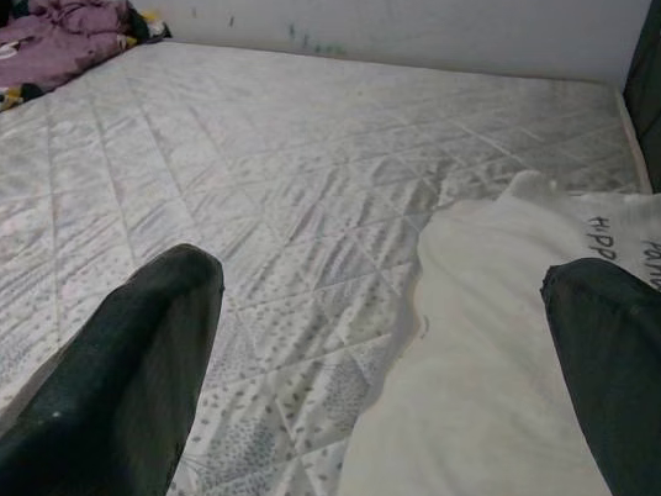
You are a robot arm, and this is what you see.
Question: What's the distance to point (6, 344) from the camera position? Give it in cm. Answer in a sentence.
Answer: The estimated depth of point (6, 344) from the camera is 56.3 centimetres.

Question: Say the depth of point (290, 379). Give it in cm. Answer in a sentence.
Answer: Relative to the camera, point (290, 379) sits at a depth of 51.7 centimetres.

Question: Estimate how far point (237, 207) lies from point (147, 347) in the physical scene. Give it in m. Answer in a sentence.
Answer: The Euclidean distance from point (147, 347) to point (237, 207) measures 0.718 metres.

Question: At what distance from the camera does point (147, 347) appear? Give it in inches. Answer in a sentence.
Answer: From the viewpoint of this photo, point (147, 347) is 2.6 inches away.

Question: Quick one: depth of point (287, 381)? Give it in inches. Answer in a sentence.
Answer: In camera coordinates, point (287, 381) has a depth of 20.3 inches.

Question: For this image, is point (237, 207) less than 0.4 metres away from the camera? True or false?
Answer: False.

